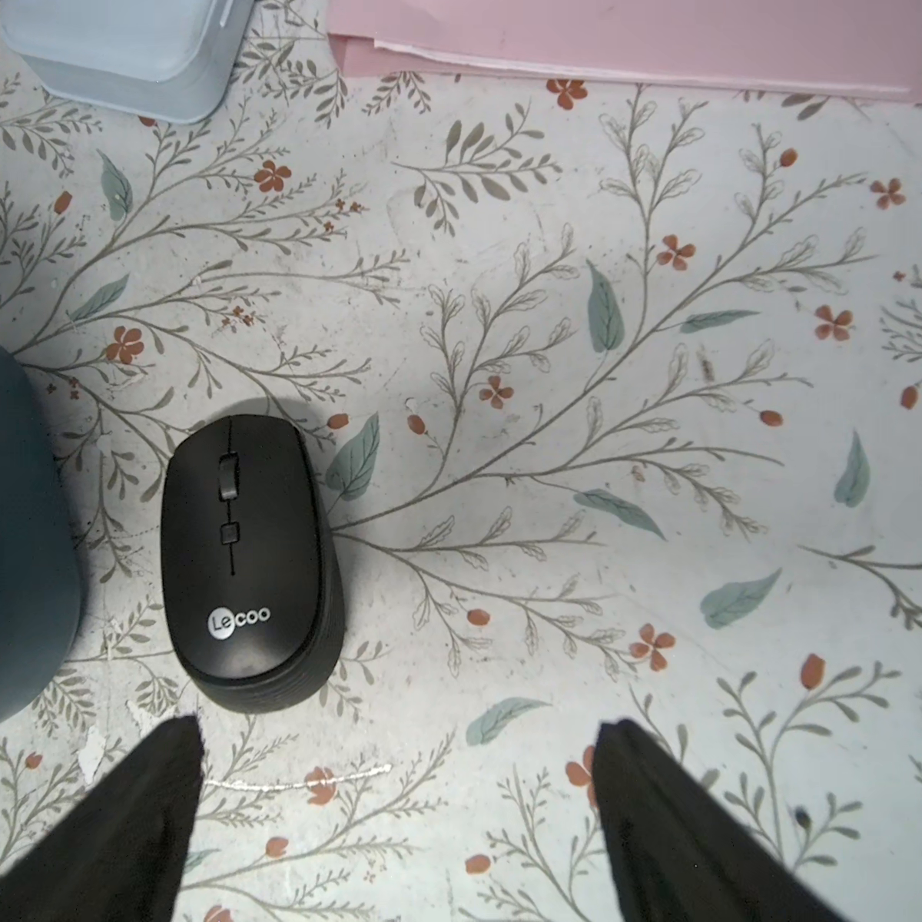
Operator: For a two-finger grasp, how wide is the black mouse at x=248, y=562 (millimetres)? Leave out the unit.
Robot: 60
Operator: Find the depth of the black mouse at x=248, y=562. (Unit: millimetres) Leave out the unit.
Robot: 172
